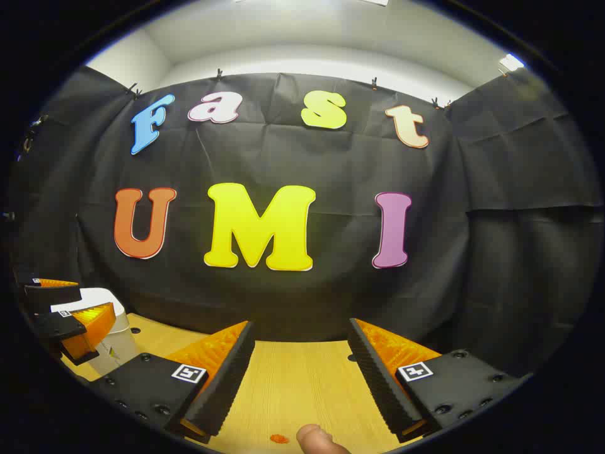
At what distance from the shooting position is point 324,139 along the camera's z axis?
2.422ft

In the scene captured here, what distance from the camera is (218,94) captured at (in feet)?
2.390

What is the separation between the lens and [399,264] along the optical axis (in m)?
0.659

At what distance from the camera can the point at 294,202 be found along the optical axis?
64.9cm

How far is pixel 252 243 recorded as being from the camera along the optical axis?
61.3cm

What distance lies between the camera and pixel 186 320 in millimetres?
585

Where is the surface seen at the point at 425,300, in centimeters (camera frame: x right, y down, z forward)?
(49.3, 32.9, 65.3)

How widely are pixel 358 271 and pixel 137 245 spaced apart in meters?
0.811

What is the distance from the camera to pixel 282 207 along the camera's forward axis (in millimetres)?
640

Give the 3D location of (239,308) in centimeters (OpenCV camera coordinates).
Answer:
(-21.0, 30.8, 60.3)

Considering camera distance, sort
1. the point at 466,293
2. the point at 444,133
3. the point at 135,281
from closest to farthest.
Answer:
1. the point at 135,281
2. the point at 466,293
3. the point at 444,133

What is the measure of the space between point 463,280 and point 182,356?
0.969 meters

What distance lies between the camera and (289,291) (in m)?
0.617

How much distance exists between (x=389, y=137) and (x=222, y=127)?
71.3 centimetres

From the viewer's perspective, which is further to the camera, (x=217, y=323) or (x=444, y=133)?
(x=444, y=133)

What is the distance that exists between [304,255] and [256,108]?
731mm

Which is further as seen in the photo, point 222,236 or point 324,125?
point 324,125
